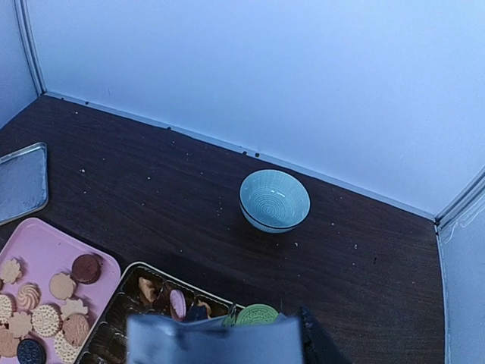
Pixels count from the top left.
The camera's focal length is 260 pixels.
Does the pink tray near <46, 252> appear on the left or right relative to the tool tip?
left
How far forward is the pink tray near <46, 252>, measured from the fingertips along where the gripper points, in cm?
17.3
